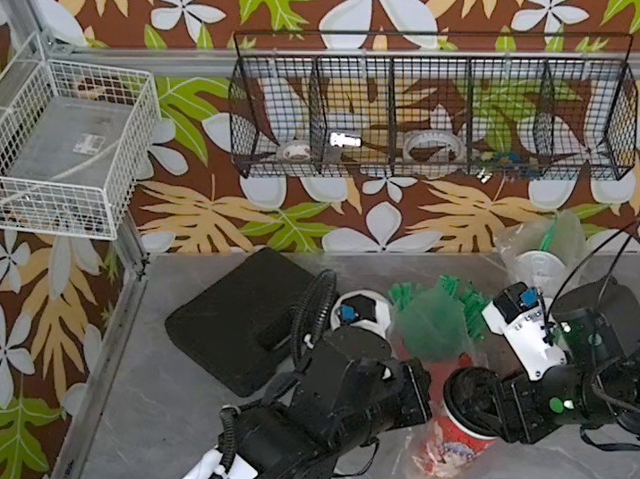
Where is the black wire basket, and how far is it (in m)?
(523, 104), 0.983 m
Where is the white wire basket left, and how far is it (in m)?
(57, 145), 0.868 m
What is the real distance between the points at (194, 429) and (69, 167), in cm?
41.1
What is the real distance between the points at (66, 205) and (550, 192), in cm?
76.2
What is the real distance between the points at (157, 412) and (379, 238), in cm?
50.1
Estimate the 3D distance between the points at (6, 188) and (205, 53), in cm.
34.5
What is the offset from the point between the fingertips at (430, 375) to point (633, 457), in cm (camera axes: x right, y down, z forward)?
30.3, 13.6, 19.5
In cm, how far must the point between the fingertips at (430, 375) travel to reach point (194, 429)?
43.5
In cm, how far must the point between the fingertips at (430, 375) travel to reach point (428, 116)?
44.3
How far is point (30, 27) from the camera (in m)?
0.892
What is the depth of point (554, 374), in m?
0.617
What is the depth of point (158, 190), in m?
1.154
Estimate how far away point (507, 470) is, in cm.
96.1
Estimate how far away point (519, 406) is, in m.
0.614
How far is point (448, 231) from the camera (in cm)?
123.3
